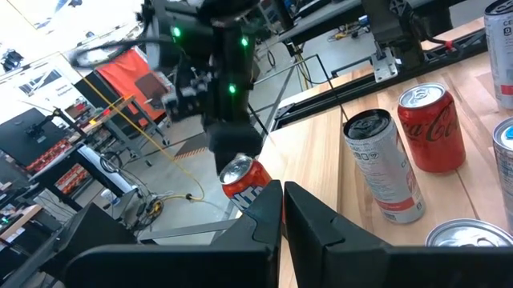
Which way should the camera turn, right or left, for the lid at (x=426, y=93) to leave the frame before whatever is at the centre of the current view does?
left
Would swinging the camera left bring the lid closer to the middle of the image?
no
